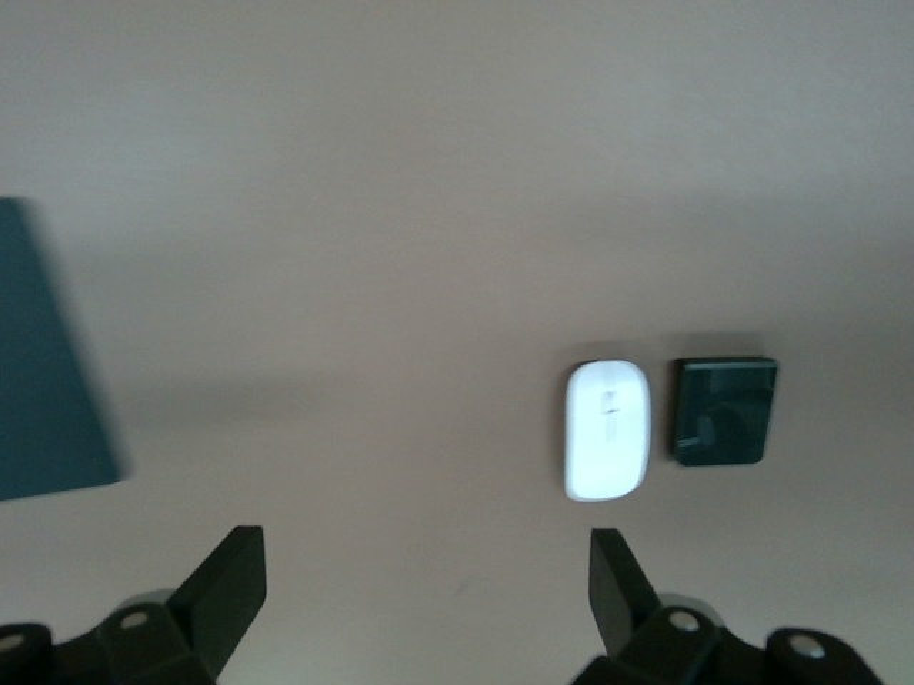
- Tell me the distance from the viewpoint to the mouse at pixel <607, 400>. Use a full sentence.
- From where the picture was taken, the mouse at pixel <607, 400> is about 39.0 centimeters away.
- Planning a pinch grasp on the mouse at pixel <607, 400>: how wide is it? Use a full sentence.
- Measured across, the mouse at pixel <607, 400> comes to 6.0 centimeters.
